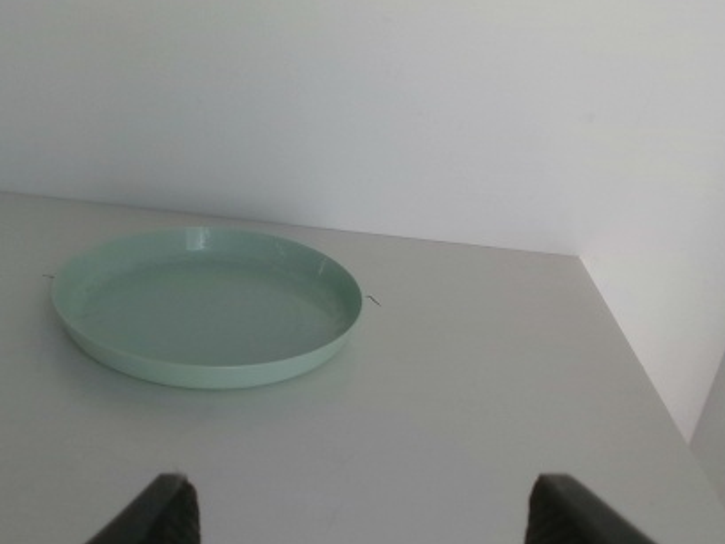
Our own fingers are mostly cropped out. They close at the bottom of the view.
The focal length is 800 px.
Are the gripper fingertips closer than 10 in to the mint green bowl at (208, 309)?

No.

